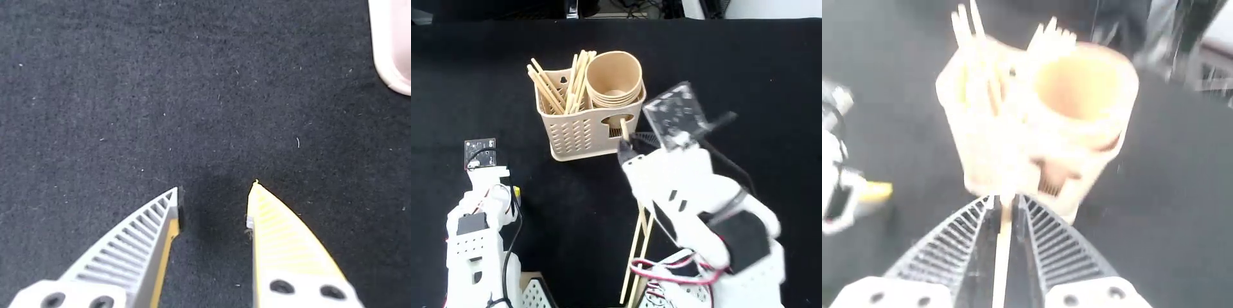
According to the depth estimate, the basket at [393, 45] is 14 centimetres from the camera.
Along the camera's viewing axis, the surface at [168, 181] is 15 centimetres out.
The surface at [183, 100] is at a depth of 15 centimetres.
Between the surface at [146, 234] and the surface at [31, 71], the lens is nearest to the surface at [146, 234].
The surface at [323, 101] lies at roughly 15 centimetres from the camera.
